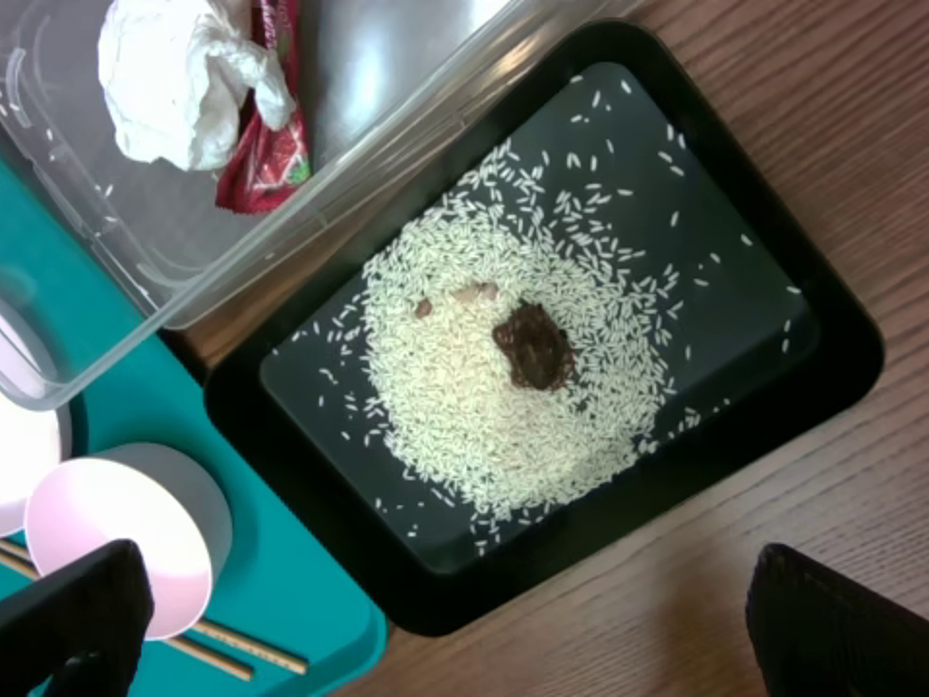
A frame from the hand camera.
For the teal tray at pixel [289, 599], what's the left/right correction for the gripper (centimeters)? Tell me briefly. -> About 10 cm left, I think.
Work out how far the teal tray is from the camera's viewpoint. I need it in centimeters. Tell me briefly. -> 40 cm, roughly.
